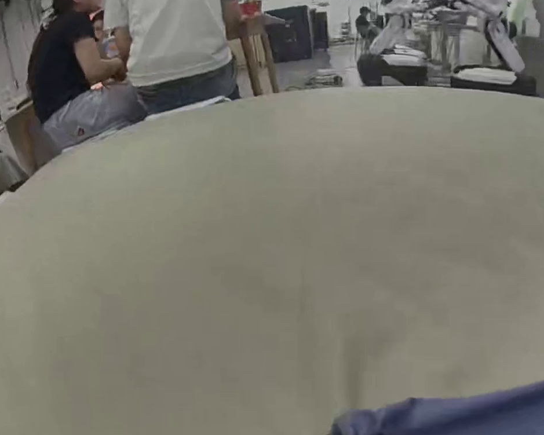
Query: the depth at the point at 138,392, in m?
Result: 0.153 m
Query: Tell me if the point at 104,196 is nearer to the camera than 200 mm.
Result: nope
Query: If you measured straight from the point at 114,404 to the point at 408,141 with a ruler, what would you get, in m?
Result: 0.397 m
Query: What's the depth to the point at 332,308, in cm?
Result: 17.4 cm
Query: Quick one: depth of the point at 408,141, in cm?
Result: 38.4 cm
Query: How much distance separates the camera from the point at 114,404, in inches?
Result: 5.9 in
